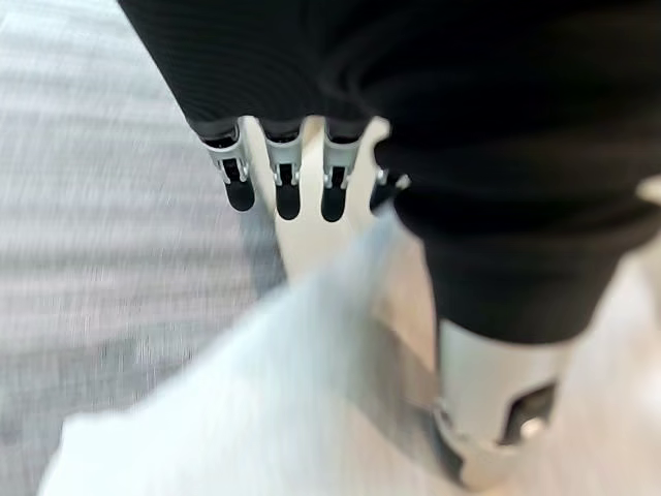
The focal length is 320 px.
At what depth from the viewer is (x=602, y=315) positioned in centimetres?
16.0

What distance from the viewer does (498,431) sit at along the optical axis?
7.6 cm

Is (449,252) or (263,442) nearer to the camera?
(449,252)

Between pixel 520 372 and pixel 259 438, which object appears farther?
pixel 259 438

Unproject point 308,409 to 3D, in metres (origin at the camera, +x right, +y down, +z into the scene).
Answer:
(-0.014, 0.070, 0.158)

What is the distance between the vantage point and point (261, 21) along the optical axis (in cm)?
5.8

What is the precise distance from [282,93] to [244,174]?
95 mm

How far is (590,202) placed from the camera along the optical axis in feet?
0.159

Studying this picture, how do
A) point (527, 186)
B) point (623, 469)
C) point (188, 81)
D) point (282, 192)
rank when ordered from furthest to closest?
point (282, 192), point (623, 469), point (188, 81), point (527, 186)

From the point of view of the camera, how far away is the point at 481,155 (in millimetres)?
50

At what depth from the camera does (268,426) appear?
6.49 inches

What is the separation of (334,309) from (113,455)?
122 mm

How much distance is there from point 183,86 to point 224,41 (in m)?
0.022

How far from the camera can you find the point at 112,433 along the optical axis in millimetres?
164

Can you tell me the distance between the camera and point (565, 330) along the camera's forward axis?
0.057 metres

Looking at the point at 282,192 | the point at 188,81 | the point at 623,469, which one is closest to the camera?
the point at 188,81

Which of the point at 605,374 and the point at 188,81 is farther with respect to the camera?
the point at 605,374

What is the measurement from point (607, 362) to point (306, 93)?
0.176 m

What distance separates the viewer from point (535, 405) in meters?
0.069

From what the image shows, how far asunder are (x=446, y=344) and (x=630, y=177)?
0.143 feet

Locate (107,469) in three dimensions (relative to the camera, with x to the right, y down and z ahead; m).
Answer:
(-0.104, 0.092, 0.146)

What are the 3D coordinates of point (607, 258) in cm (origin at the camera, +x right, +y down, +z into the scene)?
(4.2, -0.1, 5.0)
